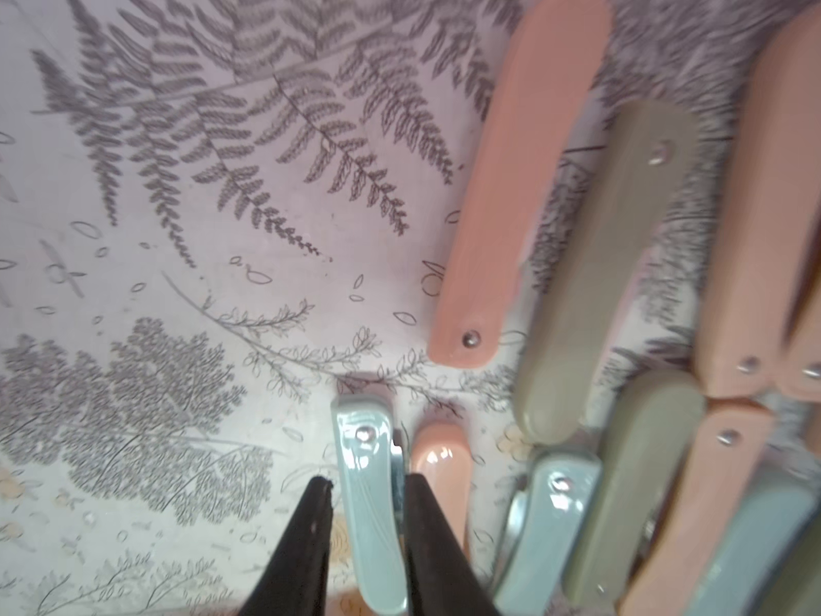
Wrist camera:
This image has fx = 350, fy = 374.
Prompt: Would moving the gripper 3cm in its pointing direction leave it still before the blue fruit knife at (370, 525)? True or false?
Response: False.

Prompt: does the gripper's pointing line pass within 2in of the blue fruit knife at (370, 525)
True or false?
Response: True.

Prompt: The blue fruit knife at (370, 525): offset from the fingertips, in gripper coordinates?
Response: 0.2cm right, 3.6cm down, 1.7cm forward.

